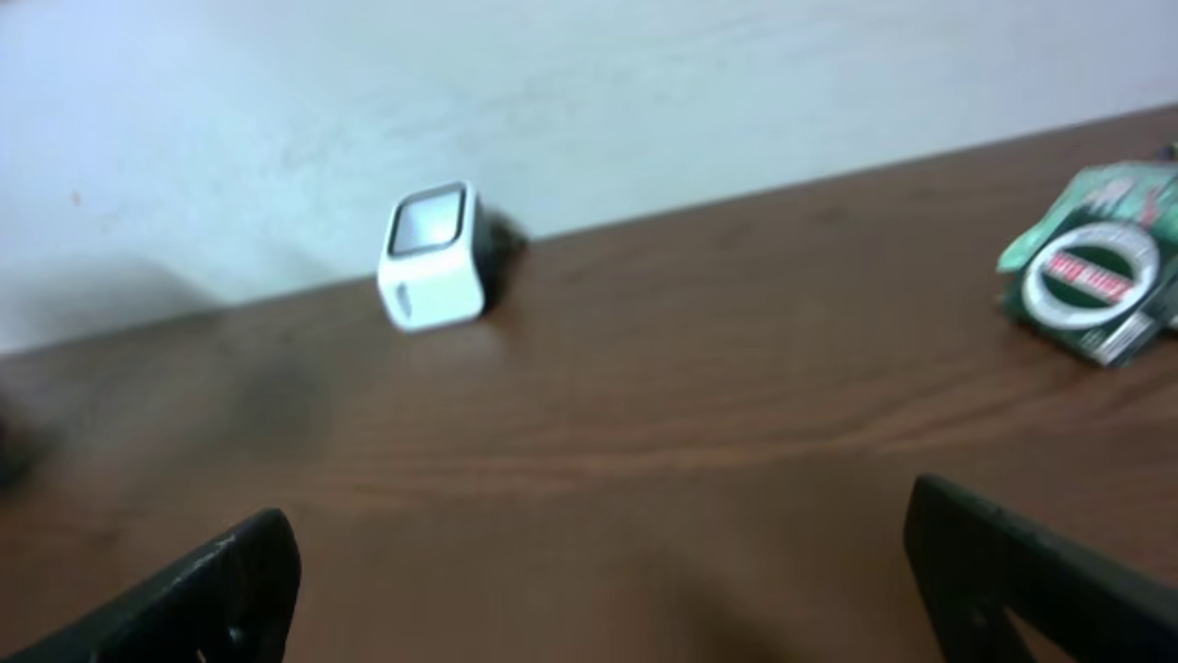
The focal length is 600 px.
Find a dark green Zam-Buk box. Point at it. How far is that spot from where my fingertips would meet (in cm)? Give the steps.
Where the fingertips would meet: pixel (582, 548), depth ≈ 9.5 cm
Dark green Zam-Buk box: pixel (1094, 291), depth ≈ 29.3 cm
Ahead = object depth - fingertip depth = 29.3 - 9.5 = 19.8 cm
Right of the fingertips ≈ 25.3 cm
Down from the fingertips ≈ -5.3 cm
Distance = √(ahead² + right² + down²) = √(19.8² + 25.3² + (-5.3)²) = 32.6 cm
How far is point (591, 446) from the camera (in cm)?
35.1
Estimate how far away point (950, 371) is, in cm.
32.4
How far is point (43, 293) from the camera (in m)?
0.761
